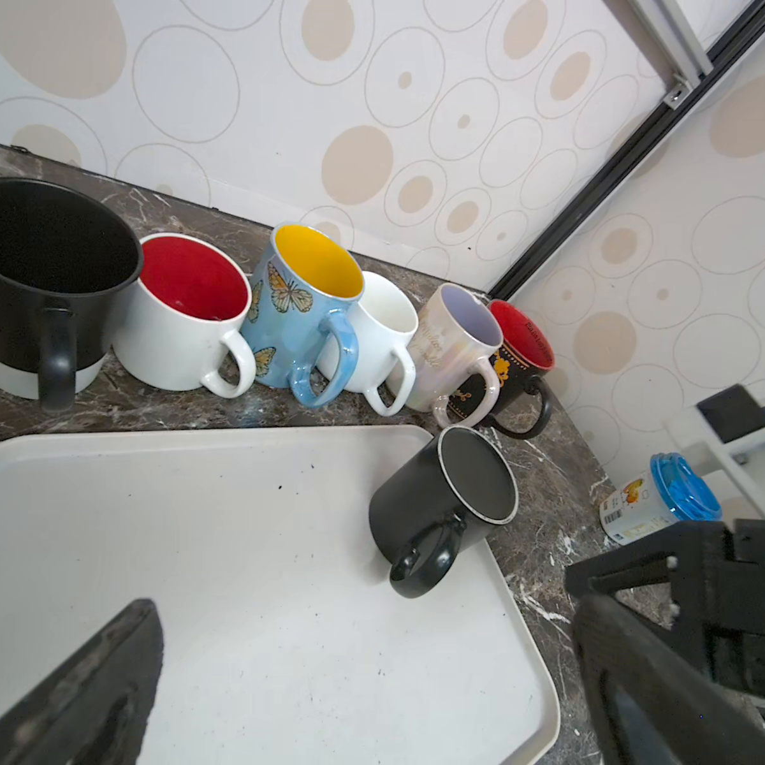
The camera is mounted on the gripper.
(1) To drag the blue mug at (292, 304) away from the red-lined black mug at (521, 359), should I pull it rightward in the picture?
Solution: no
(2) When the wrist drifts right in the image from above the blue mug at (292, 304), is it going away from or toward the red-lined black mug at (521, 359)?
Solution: toward
